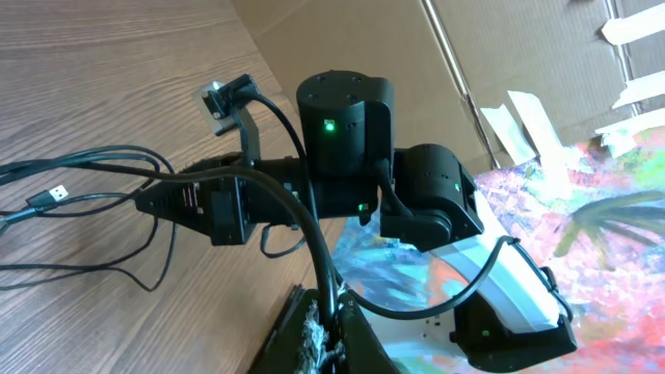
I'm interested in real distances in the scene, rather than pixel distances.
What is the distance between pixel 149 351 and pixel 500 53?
34.51 inches

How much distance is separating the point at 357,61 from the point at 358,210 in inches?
26.40

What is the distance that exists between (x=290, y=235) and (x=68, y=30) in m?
0.54

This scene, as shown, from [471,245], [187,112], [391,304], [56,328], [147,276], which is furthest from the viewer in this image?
[391,304]

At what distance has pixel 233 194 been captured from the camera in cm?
26.1

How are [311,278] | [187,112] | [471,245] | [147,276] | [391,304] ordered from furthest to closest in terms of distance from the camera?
[391,304]
[311,278]
[187,112]
[147,276]
[471,245]

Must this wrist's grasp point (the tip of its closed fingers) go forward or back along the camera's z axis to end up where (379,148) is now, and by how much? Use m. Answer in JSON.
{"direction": "forward", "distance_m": 0.160}

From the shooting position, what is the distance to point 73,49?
50.0cm

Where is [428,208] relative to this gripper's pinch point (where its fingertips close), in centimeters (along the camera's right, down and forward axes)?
(7.6, -1.7, 17.0)

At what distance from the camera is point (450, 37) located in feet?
2.55

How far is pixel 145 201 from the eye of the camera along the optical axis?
0.29 metres

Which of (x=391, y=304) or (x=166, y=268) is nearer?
(x=166, y=268)

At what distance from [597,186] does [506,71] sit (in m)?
0.39

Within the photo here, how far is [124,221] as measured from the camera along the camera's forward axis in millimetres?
484

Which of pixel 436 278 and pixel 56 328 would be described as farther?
pixel 436 278

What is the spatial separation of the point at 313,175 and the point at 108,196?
36.0cm

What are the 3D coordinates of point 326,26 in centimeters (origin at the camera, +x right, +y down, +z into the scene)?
(-1.7, -40.5, 84.7)

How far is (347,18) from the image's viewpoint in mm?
823

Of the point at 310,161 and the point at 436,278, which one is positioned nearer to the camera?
the point at 310,161

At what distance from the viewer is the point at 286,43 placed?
898 mm

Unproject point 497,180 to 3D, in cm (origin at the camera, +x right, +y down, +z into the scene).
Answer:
(44.6, -2.0, 91.8)

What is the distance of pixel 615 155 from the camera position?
795mm

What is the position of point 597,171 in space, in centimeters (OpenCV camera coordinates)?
(65.4, -3.8, 82.6)

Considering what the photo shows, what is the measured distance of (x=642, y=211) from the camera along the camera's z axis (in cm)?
84.1

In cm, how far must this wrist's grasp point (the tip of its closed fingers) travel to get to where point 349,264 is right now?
118.7

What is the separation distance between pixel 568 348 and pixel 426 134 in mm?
630

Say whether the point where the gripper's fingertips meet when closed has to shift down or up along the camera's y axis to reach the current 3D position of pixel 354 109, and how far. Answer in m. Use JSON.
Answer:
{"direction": "up", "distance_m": 0.087}
